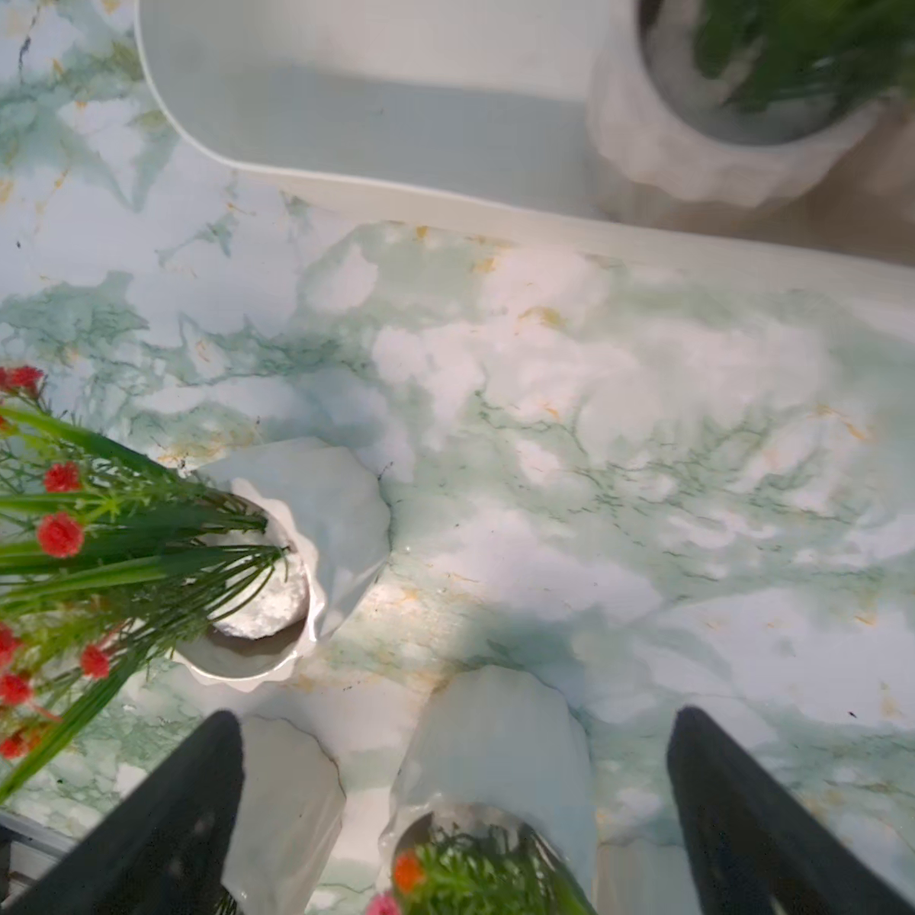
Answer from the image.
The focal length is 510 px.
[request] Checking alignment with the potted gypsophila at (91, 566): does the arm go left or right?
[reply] Left.
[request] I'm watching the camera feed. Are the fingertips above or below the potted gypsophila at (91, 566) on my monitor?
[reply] Below.
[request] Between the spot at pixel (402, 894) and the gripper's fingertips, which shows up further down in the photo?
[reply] The spot at pixel (402, 894).
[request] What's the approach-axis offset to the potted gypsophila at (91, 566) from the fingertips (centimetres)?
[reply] 5.9 centimetres.
